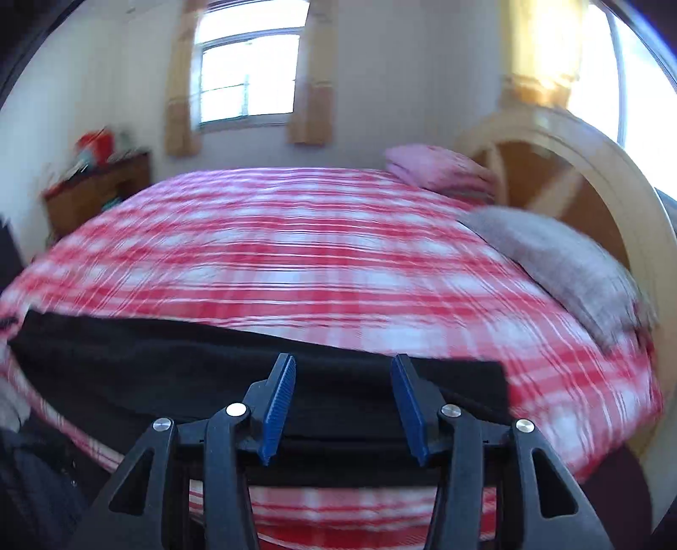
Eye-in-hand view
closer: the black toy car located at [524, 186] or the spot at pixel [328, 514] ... No black toy car visible
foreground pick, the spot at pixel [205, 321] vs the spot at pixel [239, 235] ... The spot at pixel [205, 321]
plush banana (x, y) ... Not in the image
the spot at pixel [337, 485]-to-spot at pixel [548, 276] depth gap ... 28 centimeters
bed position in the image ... [322, 254]
